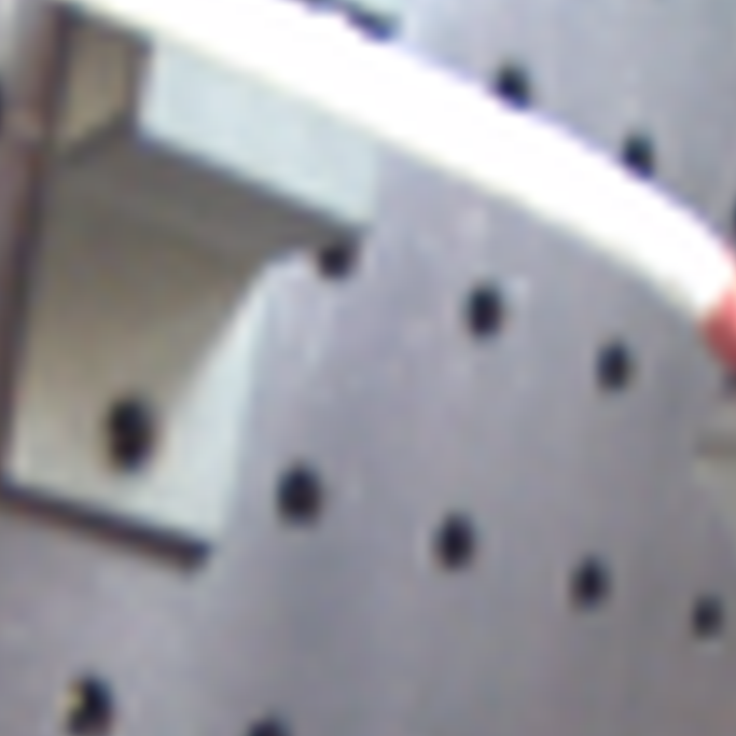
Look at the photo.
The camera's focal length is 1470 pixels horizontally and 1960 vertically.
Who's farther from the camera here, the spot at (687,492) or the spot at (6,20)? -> spot at (687,492)
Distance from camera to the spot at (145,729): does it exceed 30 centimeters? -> no
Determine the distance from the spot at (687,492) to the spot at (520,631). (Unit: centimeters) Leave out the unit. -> 3.6
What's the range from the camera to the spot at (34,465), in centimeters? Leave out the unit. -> 16.4
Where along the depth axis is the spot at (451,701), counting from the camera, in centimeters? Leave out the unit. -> 19.7
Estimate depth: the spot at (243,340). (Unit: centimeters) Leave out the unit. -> 17.8
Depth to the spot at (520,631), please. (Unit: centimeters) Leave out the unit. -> 20.3
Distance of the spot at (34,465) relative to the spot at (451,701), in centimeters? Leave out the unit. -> 6.5
